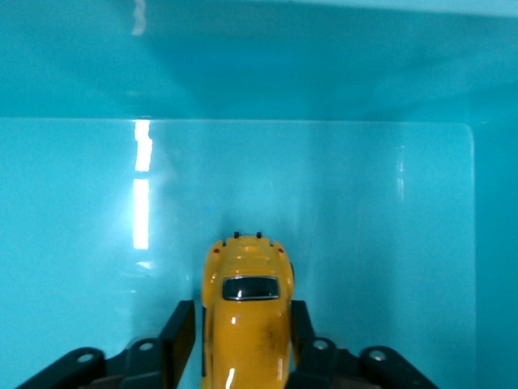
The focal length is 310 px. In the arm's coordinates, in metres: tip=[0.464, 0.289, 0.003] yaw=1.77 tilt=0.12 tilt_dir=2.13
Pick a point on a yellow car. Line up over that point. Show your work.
Yellow car: at (247, 292)
Spot straight below the gripper: (241, 316)
Offset right in the picture ≈ 0.001 m
Offset up in the picture ≈ 0.024 m
Picture right, in the arm's axes = (cos(yaw), sin(yaw)) = (cos(1.77), sin(1.77)) = (-0.198, 0.980)
Picture up, in the arm's axes = (-sin(yaw), cos(yaw)) = (-0.980, -0.198)
Move = offset right · picture right + offset up · picture up = 0.001 · (-0.198, 0.980) + 0.024 · (-0.980, -0.198) = (-0.024, -0.004) m
New position = tip + move = (0.464, 0.289) + (-0.024, -0.004) = (0.440, 0.285) m
Length of the move = √((-0.024)² + (-0.004)²) = 0.024 m
Lined up before the move (within 0.02 m)? 0.024 ≥ 0.02, so no
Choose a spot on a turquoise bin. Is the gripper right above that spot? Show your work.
Turquoise bin: at (344, 129)
Spot straight below the gripper: (241, 316)
Offset right in the picture ≈ 0.062 m
Offset up in the picture ≈ 0.100 m
Picture right, in the arm's axes = (cos(yaw), sin(yaw)) = (cos(1.77), sin(1.77)) = (-0.198, 0.980)
Picture up, in the arm's axes = (-sin(yaw), cos(yaw)) = (-0.980, -0.198)
Move = offset right · picture right + offset up · picture up = 0.062 · (-0.198, 0.980) + 0.100 · (-0.980, -0.198) = (-0.110, 0.041) m
New position = tip + move = (0.464, 0.289) + (-0.110, 0.041) = (0.354, 0.330) m
Length of the move = √((-0.110)² + 0.041²) = 0.117 m
Lined up (within 0.02 m)? 0.117 ≥ 0.02, so no
